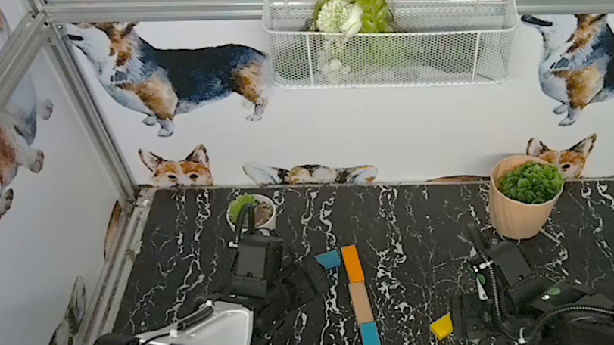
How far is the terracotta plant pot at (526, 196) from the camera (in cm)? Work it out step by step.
Edge pixels: (526, 156), (526, 237)
Actual span ≈ 16.2 cm
Apparent span = 237 − 156 = 81 px
Focal length ≈ 570 px
Depth = focal length × actual span / apparent span = 570 × 16.2 / 81 = 114.0 cm
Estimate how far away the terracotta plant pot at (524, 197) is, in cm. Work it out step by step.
Edge pixels: (488, 197), (559, 197)
Actual span ≈ 13.3 cm
Apparent span = 559 − 488 = 71 px
Depth = focal length × actual span / apparent span = 570 × 13.3 / 71 = 106.8 cm
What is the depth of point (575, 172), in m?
1.283
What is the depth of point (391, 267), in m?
1.101
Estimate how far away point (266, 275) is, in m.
0.780
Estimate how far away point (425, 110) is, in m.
1.138
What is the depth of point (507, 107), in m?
1.136
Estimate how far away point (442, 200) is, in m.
1.221
